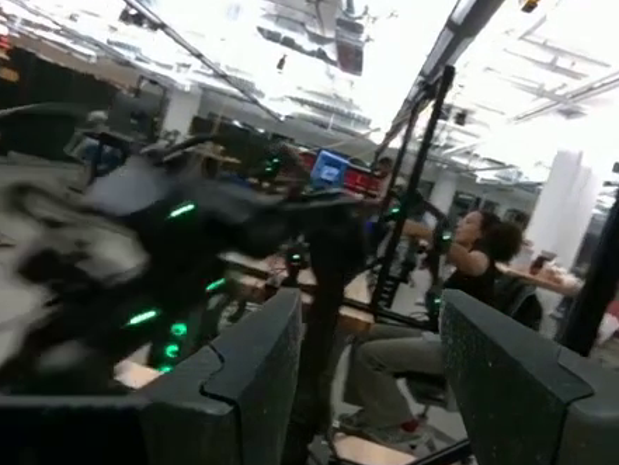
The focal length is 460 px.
<question>From where this photo was taken, how far away is the spot at <201, 38> in m?</question>
<answer>5.31 m</answer>
<question>Between the spot at <379, 427> and the spot at <143, 242>, which is nearer the lens?</question>
<answer>the spot at <143, 242></answer>
<question>Please compare the spot at <442, 367> and the spot at <310, 118> and say which is nearer to the camera.</question>
<answer>the spot at <442, 367></answer>
